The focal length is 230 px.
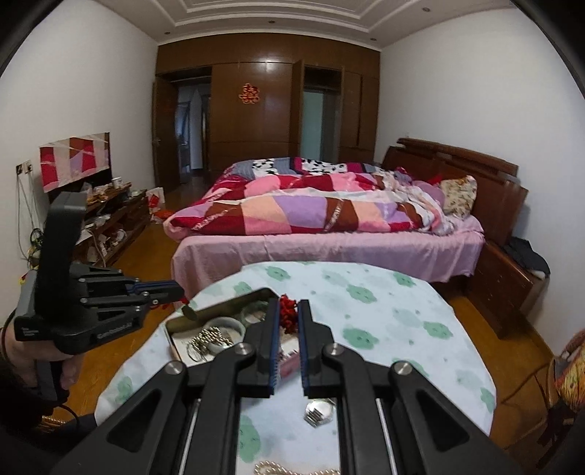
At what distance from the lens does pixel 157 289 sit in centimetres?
18.8

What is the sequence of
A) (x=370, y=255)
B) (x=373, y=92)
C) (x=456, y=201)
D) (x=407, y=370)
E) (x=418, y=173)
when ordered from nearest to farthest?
(x=407, y=370), (x=370, y=255), (x=456, y=201), (x=418, y=173), (x=373, y=92)

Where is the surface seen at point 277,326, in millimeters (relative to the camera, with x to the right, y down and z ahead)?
(-4, 34, 97)

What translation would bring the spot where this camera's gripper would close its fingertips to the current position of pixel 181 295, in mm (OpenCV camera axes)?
(-110, 12, 85)

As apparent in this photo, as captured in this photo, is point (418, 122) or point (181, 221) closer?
point (181, 221)

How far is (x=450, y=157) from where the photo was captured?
1586 millimetres

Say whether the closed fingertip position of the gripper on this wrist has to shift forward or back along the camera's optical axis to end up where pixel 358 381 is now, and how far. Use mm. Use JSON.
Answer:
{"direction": "back", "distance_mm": 70}

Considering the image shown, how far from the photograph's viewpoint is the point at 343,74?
2374 mm

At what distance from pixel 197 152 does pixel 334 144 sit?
3.05 meters

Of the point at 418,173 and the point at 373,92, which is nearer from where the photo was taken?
the point at 418,173

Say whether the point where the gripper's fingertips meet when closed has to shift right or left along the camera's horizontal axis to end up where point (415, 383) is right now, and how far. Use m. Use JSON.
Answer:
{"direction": "right", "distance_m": 0.041}

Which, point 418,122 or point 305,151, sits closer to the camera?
point 418,122

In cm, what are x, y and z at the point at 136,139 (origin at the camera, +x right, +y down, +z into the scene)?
(-194.9, -143.8, 218.4)

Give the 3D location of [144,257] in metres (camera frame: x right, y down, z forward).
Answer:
(-1.204, 0.068, 1.646)

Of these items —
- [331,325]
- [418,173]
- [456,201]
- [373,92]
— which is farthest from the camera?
[373,92]

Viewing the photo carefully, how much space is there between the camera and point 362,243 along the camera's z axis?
104.2cm

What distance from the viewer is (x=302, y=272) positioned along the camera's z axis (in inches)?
20.15

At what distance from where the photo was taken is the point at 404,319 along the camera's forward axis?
0.38 m

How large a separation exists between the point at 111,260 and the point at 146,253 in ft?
1.09

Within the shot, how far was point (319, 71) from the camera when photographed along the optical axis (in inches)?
104.62

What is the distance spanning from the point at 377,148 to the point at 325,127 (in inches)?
39.81

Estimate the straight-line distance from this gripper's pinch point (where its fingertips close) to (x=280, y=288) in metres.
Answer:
0.33

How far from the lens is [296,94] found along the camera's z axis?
2.64m

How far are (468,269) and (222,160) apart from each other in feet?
10.98

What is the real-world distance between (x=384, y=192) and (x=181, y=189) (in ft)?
11.29

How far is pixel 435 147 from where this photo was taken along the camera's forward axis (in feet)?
5.77

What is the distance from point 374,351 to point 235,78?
11.672ft
